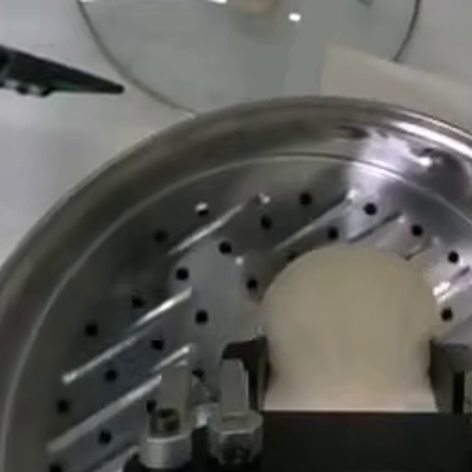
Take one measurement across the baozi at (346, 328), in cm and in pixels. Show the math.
Actual size ≈ 6.2 cm
Edge pixels: (266, 328), (435, 328)
Size in the image = 435 - 266 = 169 px
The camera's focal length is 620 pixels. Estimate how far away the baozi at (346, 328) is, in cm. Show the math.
Depth = focal length * actual size / size in the image = 620 * 6.2 / 169 = 22.7 cm
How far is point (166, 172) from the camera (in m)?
0.251
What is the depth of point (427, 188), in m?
0.287
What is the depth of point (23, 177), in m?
0.435
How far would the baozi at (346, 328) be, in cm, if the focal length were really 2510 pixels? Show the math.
Depth = focal length * actual size / size in the image = 2510 * 6.2 / 169 = 92.1 cm
